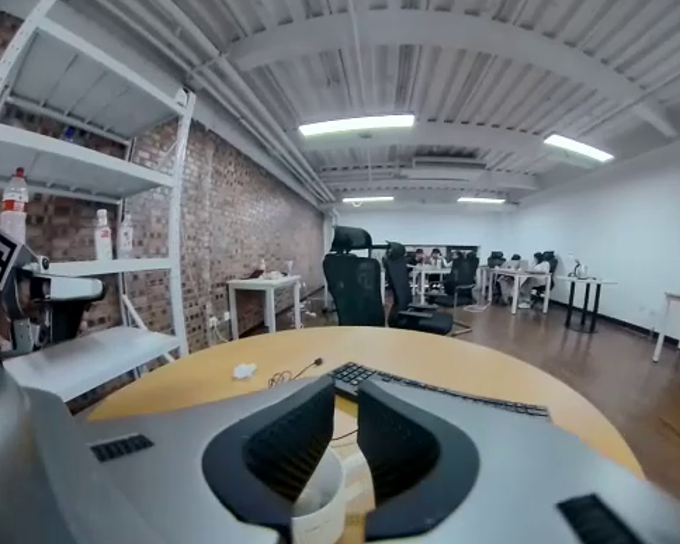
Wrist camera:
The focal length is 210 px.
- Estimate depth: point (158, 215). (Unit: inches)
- About 53.8 inches.
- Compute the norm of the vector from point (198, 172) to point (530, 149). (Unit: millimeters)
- About 4262 millimeters apart.
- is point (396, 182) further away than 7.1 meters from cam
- no
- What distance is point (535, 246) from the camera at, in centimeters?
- Point (535, 246) sits about 353.3 centimeters away.
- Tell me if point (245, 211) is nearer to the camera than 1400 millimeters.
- no
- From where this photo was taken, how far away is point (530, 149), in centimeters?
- Around 222.6 centimeters.
